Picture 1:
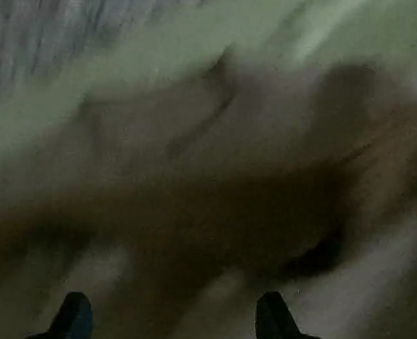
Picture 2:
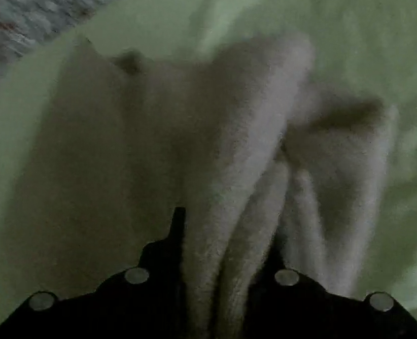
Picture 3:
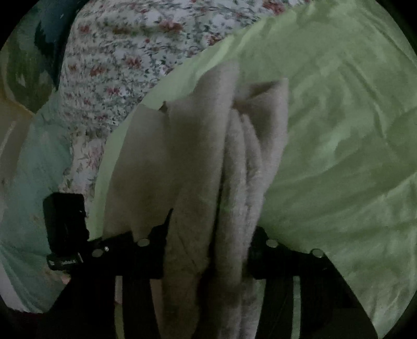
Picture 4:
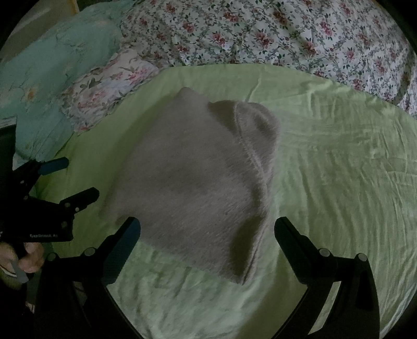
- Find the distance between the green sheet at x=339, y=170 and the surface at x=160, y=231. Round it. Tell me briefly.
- Around 29 cm.
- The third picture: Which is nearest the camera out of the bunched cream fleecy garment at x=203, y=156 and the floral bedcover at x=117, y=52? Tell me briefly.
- The bunched cream fleecy garment is closer to the camera.
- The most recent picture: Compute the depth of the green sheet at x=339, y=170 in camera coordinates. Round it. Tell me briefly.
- Estimated at 20 cm.
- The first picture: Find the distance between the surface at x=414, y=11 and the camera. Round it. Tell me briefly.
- 24 cm from the camera.
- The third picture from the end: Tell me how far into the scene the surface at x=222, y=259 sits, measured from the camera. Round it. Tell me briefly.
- 9 cm or so.
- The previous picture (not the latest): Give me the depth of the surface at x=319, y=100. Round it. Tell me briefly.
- Roughly 10 cm.
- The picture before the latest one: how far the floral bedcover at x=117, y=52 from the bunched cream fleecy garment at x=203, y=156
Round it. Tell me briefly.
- Roughly 38 cm in a straight line.
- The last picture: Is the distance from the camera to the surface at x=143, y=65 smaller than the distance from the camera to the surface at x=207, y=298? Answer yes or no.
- No
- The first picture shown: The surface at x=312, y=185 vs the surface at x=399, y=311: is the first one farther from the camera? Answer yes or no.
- Yes
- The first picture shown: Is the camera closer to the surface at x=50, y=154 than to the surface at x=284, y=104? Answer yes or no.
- No
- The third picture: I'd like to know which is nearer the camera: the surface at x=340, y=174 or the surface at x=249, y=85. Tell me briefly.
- Should be the surface at x=340, y=174.
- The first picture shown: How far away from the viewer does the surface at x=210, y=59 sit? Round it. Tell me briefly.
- I'd estimate 32 cm.
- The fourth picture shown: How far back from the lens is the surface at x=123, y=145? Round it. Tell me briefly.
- 35 cm, roughly.
